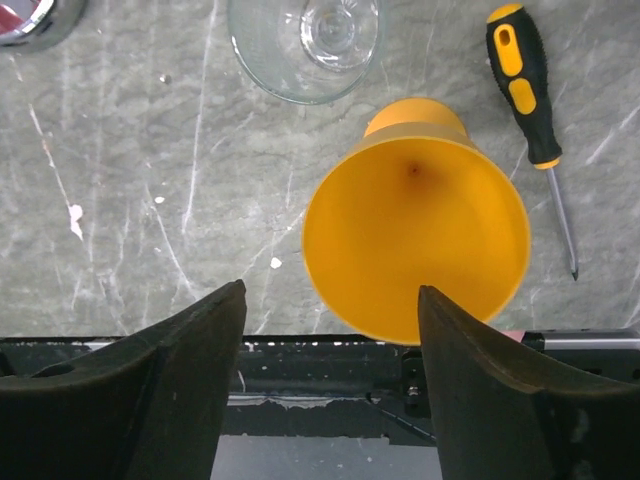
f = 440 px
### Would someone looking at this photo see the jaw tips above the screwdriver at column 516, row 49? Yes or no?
no

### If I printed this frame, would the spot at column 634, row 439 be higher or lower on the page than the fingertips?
lower

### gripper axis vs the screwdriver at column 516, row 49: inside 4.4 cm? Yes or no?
no

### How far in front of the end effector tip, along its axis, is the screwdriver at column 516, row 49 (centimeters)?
16.3 cm

